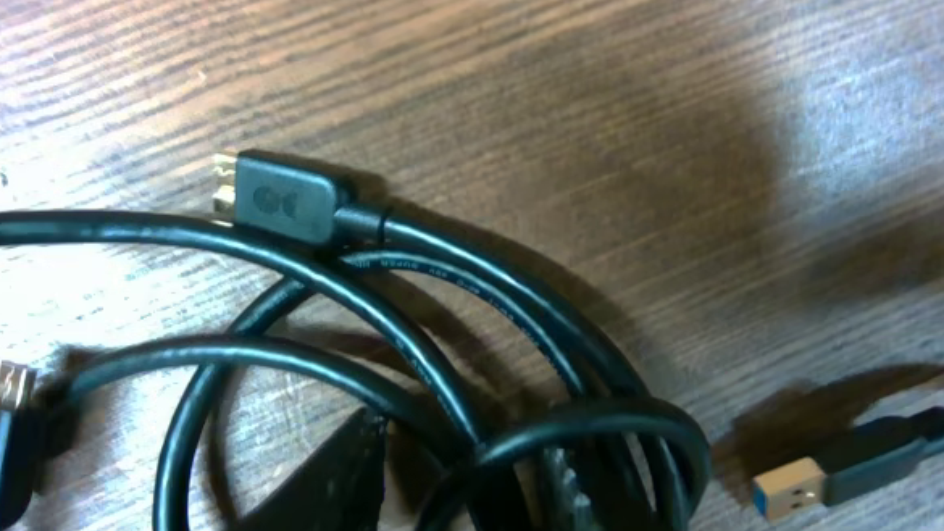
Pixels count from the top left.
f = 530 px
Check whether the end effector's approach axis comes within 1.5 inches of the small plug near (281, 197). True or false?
false
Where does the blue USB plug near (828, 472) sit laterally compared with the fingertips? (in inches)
Lining my fingers up with the blue USB plug near (828, 472) takes a sideways move of 2.8 inches to the right.
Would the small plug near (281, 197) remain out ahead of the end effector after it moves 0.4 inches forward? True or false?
true
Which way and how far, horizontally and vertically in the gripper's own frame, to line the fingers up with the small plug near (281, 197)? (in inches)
The sideways and vertical offset from the gripper's axis to the small plug near (281, 197) is 1.4 inches to the left and 1.5 inches up.
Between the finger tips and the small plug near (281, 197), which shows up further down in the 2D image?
The finger tips are further down in the 2D image.
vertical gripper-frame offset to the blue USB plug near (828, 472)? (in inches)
The gripper's vertical error to the blue USB plug near (828, 472), expressed in its own frame, is 0.4 inches down.
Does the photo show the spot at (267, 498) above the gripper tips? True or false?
False.
